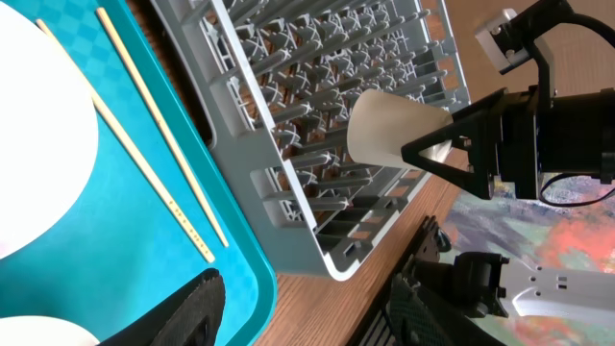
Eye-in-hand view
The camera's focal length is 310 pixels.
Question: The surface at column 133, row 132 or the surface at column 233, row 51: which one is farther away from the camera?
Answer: surface at column 133, row 132

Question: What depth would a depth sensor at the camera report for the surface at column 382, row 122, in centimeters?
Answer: 29.5

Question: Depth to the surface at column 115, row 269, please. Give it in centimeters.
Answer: 25.6

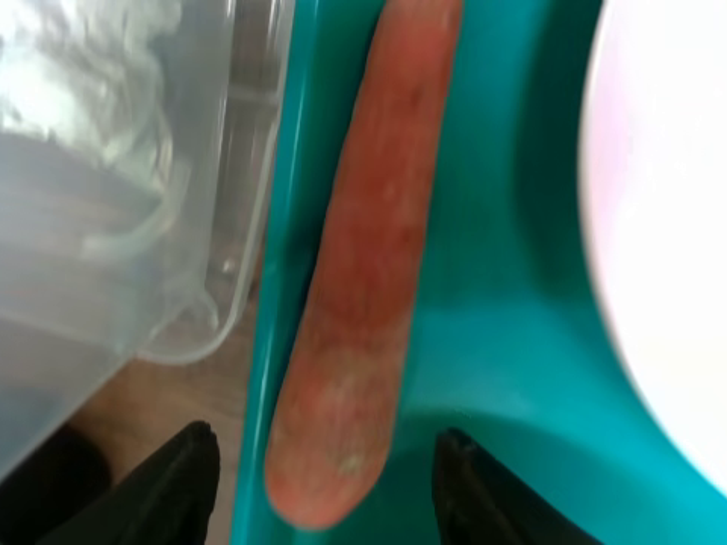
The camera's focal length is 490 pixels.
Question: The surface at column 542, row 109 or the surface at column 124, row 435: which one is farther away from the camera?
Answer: surface at column 124, row 435

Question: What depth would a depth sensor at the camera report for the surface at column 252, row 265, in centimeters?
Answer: 12.1

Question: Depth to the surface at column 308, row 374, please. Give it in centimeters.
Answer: 10.6

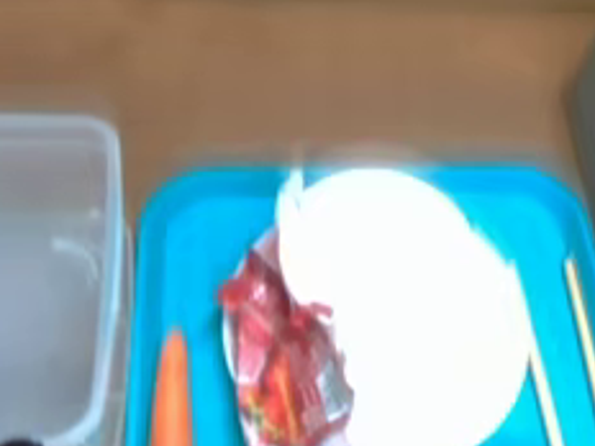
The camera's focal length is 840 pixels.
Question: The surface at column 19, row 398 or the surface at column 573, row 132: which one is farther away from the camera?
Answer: surface at column 573, row 132

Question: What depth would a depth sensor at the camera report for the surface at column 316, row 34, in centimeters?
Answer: 67.2

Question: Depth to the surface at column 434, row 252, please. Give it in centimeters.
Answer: 51.1

